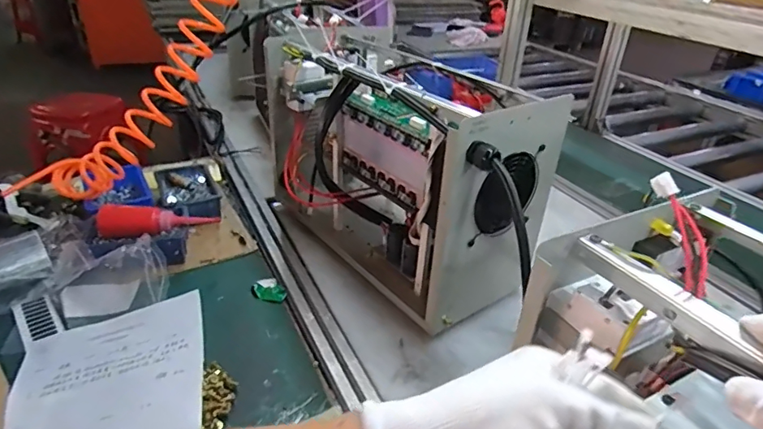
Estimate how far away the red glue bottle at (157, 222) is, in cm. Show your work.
Opposite edges: (94, 221), (220, 221)
Real size ≈ 19.1 cm
Size in the image = 220 − 94 = 126 px
Focal length ≈ 490 px
Depth = focal length × real size ÷ size in the image = 490 × 19.1 ÷ 126 = 74.3 cm
